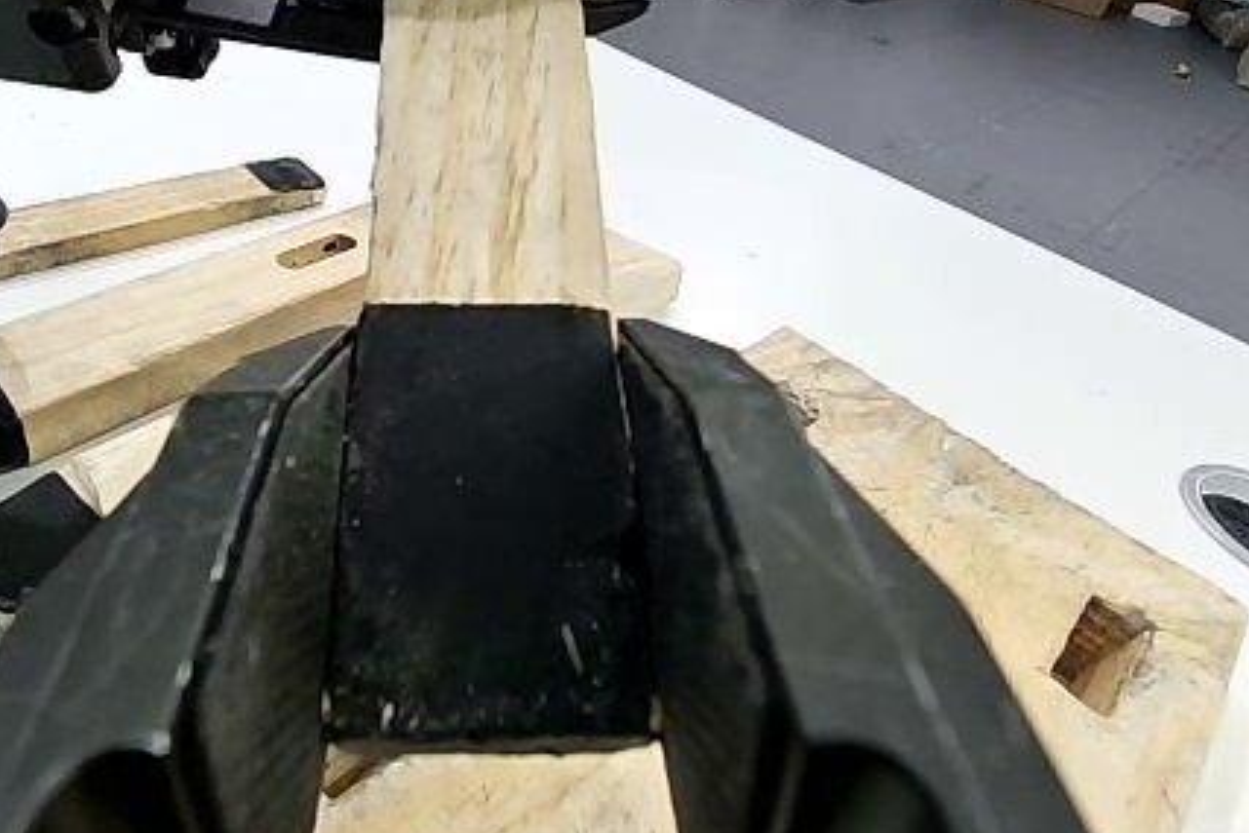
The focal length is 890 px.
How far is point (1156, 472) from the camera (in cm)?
30.7
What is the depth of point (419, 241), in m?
0.103
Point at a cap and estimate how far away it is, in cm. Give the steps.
Pixel: (475, 518)
Edge pixels: (491, 305), (491, 749)
Span in pixels = 749 - 305 = 444 px
Actual span: about 4.3 cm
Distance = focal length * actual span / span in pixels = 890 * 4.3 / 444 = 8.6 cm
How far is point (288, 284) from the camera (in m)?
0.281
